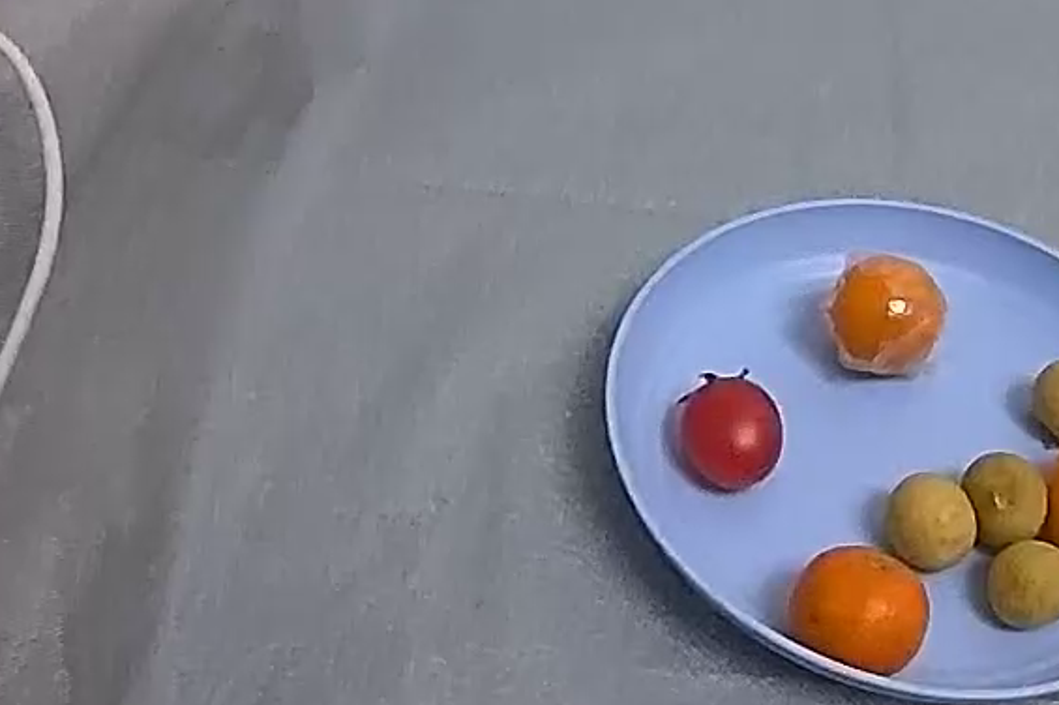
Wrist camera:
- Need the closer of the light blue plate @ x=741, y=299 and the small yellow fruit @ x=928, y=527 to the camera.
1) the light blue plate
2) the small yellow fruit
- 2)
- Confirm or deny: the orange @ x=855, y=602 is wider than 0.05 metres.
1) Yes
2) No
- 2)
